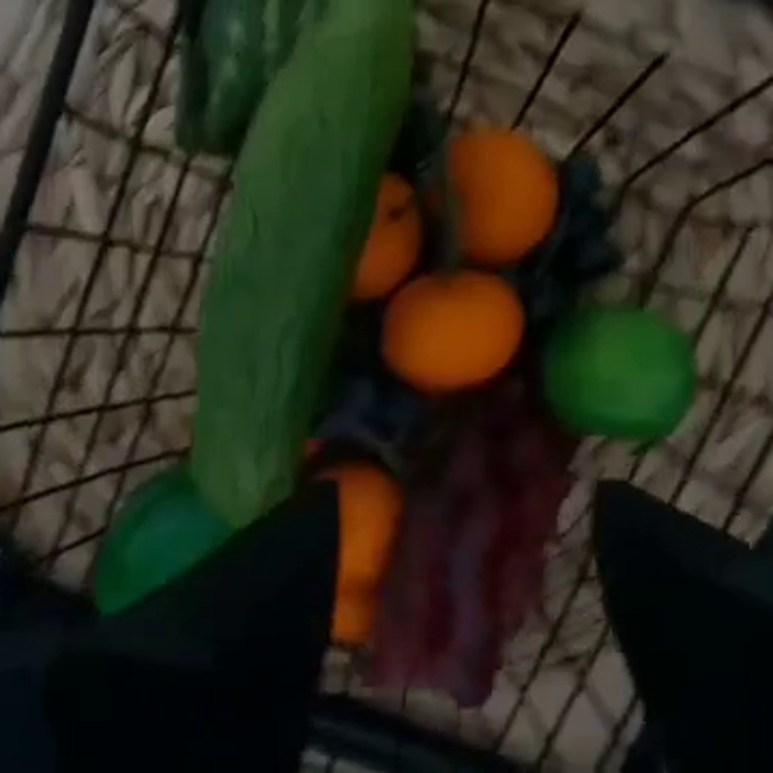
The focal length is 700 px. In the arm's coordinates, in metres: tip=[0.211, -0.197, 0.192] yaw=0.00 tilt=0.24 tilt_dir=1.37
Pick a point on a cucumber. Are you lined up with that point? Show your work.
Cucumber: pixel (293, 256)
Where the gripper would land: (424, 406)
Error right in the image ≈ -0.036 m
Error up in the image ≈ 0.045 m
Image right, in the arm's axes = (cos(yaw), sin(yaw)) = (cos(0.00), sin(0.00)) = (1.000, 0.000)
Image up, in the arm's axes = (-sin(yaw), cos(yaw)) = (0.000, 1.000)
Move = error right × image right + error up × image up = -0.036 × (1.000, 0.000) + 0.045 × (0.000, 1.000) = (-0.036, 0.045) m
Target = tip + move = (0.211, -0.197) + (-0.036, 0.045) = (0.175, -0.152) m
Length of the move = √((-0.036)² + 0.045²) = 0.058 m
Lined up (within 0.02 m)? 0.058 ≥ 0.02, so no
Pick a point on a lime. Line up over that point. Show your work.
Lime: pixel (617, 370)
Where the gripper would land: (424, 406)
Error right in the image ≈ 0.063 m
Error up in the image ≈ 0.012 m
Image right, in the arm's axes = (cos(yaw), sin(yaw)) = (cos(0.00), sin(0.00)) = (1.000, 0.000)
Image up, in the arm's axes = (-sin(yaw), cos(yaw)) = (0.000, 1.000)
Move = error right × image right + error up × image up = 0.063 × (1.000, 0.000) + 0.012 × (0.000, 1.000) = (0.063, 0.012) m
Target = tip + move = (0.211, -0.197) + (0.063, 0.012) = (0.274, -0.185) m
Length of the move = √(0.063² + 0.012²) = 0.064 m
Already lined up (within 0.02 m)? 0.064 ≥ 0.02, so no
